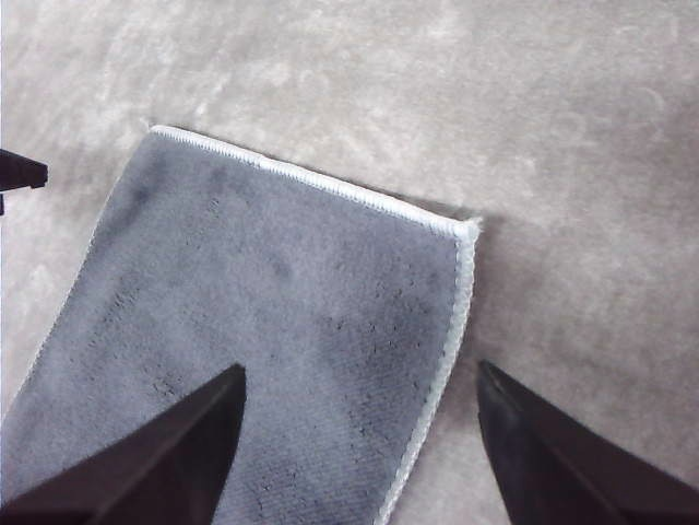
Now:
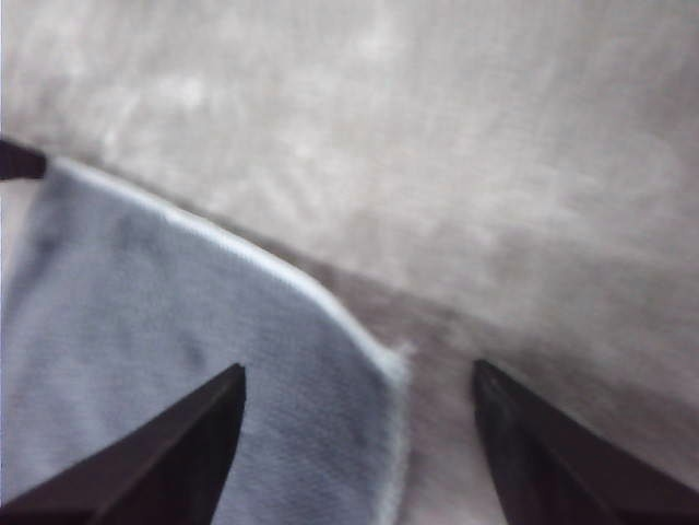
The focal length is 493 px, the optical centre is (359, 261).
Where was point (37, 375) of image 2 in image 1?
[128, 300]
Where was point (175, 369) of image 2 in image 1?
[264, 280]
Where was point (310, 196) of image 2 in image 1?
[385, 144]
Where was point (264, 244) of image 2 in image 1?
[345, 181]
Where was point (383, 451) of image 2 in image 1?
[446, 318]
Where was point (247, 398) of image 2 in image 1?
[330, 295]
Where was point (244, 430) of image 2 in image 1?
[327, 318]
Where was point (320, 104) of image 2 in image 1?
[393, 78]
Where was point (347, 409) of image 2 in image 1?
[416, 293]
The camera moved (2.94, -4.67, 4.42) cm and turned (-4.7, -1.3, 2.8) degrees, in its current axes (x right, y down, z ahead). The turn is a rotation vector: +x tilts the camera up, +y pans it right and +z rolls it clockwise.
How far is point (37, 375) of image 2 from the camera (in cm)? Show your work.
In image 1: (128, 300)
Lens distortion: small
With the camera's turn undone = (128, 300) rotated by (4.7, 1.3, -2.8) degrees = (144, 270)
Parallax in x = 144 − 37 = 107 px
Pixels from centre = 144 − 359 = -215 px
Depth = (focal length × move right − pixels from centre × move ahead) ÷ parallax = (493 × 2.94 − (-215) × 4.42) ÷ 107 = (1449.42 − (-950.3)) ÷ 107 = 2399.72 ÷ 107 = 22.4 cm
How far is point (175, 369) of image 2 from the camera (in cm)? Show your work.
In image 1: (264, 280)
Lens distortion: small
With the camera's turn undone = (264, 280) rotated by (4.7, 1.3, -2.8) degrees = (276, 244)
Parallax in y = 244 − 369 = -125 px
Pixels from centre = 244 − 261 = -17 px
Depth = (focal length × move down − pixels from centre × move ahead) ÷ parallax = (493 × (-4.67) − (-17) × 4.42) ÷ (-125) = (-2302.31 − (-75.14)) ÷ (-125) = -2227.17 ÷ (-125) = 17.8 cm
